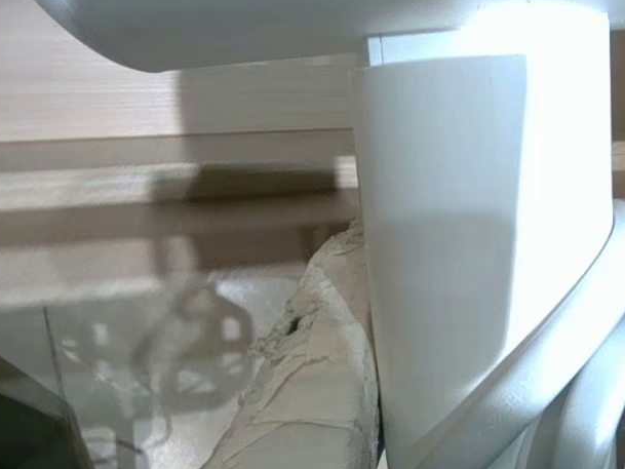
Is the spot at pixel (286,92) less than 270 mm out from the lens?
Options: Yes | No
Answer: No
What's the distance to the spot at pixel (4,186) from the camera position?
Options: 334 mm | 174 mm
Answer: 334 mm
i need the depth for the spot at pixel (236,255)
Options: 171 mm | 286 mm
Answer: 286 mm
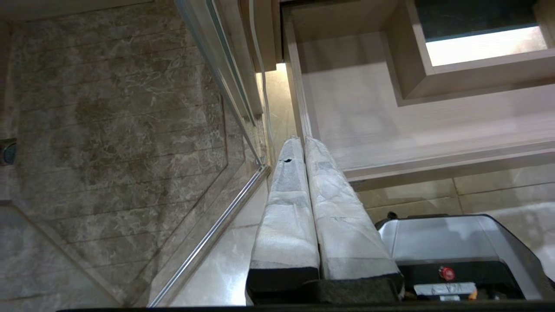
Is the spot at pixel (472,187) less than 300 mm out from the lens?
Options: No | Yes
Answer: No
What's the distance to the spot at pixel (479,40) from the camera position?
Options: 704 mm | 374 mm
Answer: 704 mm
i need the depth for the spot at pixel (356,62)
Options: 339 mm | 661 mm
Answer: 661 mm
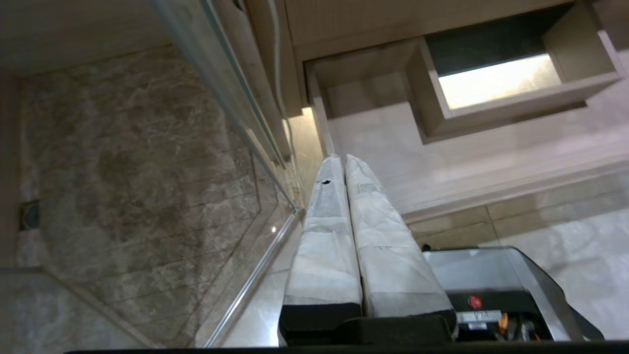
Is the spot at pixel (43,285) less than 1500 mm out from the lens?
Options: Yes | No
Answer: Yes
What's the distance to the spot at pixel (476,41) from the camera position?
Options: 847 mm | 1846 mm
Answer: 847 mm
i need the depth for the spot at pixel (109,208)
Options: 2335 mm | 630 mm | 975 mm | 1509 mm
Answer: 975 mm
